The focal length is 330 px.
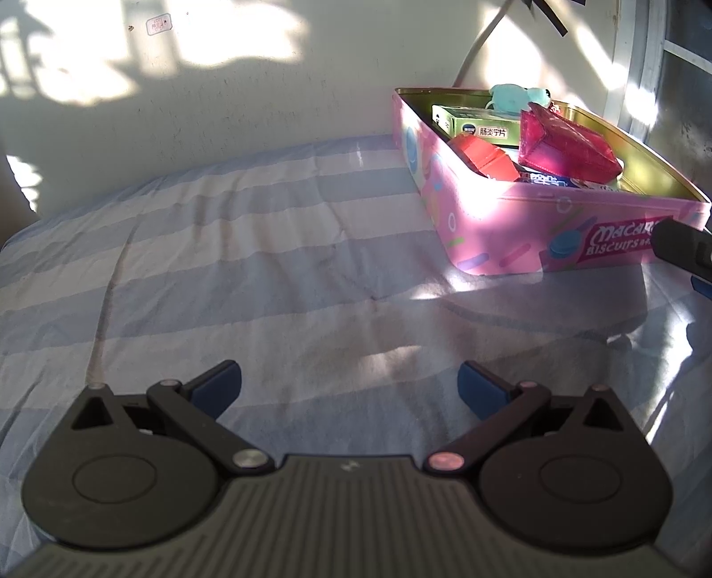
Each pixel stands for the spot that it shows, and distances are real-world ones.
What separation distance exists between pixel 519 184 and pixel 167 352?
24.1cm

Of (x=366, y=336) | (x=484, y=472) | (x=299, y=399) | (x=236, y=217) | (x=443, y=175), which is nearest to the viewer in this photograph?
(x=484, y=472)

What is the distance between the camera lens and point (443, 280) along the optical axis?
21.8 centimetres

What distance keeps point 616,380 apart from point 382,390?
148 millimetres

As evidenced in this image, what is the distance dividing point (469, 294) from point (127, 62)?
475mm

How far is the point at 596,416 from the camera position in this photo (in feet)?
0.237

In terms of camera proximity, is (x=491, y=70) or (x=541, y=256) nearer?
(x=541, y=256)

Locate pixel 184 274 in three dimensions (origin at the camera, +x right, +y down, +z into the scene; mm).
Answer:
(-131, -9, 243)

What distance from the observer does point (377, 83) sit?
0.392 m

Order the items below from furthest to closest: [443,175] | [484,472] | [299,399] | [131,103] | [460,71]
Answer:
[460,71] → [131,103] → [443,175] → [299,399] → [484,472]

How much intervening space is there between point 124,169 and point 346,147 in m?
0.329

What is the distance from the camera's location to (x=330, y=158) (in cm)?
37.7

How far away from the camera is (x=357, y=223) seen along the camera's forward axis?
0.891 feet

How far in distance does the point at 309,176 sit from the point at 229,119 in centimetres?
16.4

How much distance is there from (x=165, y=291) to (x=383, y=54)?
0.386 m

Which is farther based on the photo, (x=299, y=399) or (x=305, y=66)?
(x=305, y=66)

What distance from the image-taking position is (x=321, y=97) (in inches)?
15.52

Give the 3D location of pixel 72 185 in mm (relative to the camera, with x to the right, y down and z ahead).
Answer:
(-436, -159, 372)

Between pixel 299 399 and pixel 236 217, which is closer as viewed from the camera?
pixel 299 399

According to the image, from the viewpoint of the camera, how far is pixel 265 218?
287 mm

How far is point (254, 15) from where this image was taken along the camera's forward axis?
29.3 centimetres

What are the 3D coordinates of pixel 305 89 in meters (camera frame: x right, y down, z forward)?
(-0.056, -0.258, 0.382)

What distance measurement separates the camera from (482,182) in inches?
6.89
